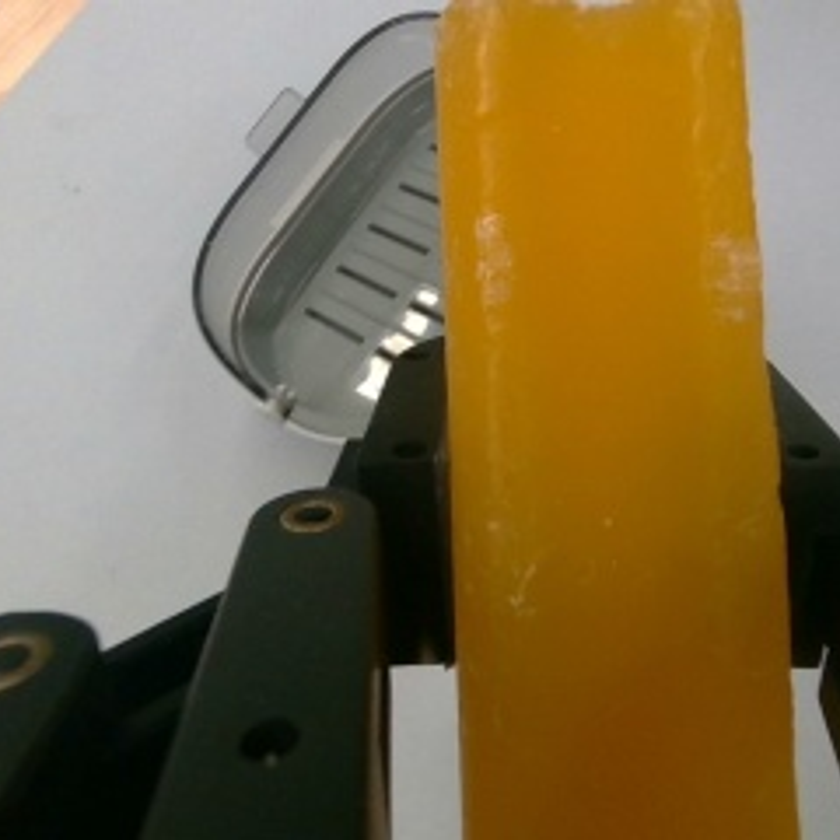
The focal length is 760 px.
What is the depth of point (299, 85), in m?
0.29
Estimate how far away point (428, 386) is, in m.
0.10
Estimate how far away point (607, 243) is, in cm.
7.8
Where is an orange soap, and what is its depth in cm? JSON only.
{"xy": [607, 421], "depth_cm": 7.6}
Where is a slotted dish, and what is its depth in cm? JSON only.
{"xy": [327, 295], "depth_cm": 22.8}
